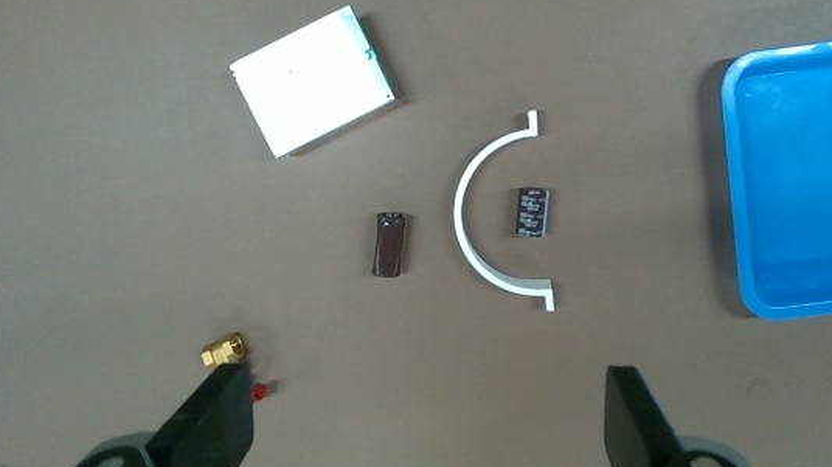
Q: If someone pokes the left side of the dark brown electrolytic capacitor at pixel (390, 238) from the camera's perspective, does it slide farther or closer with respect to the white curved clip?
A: closer
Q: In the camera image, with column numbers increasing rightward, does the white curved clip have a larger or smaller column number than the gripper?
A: larger
